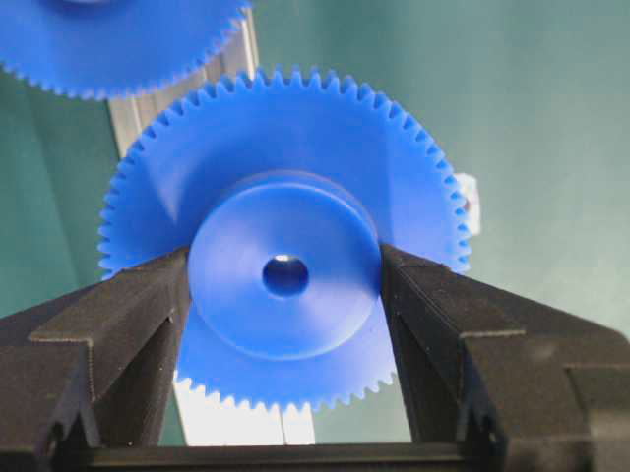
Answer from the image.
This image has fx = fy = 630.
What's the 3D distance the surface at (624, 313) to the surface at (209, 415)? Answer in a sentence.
I get 0.213 metres.
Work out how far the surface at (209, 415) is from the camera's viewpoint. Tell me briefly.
Around 0.313 metres.
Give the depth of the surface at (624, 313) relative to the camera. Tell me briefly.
0.310 metres, roughly.
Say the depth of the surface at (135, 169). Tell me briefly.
0.157 metres from the camera.
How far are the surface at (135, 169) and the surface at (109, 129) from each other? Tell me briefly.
roughly 0.142 metres
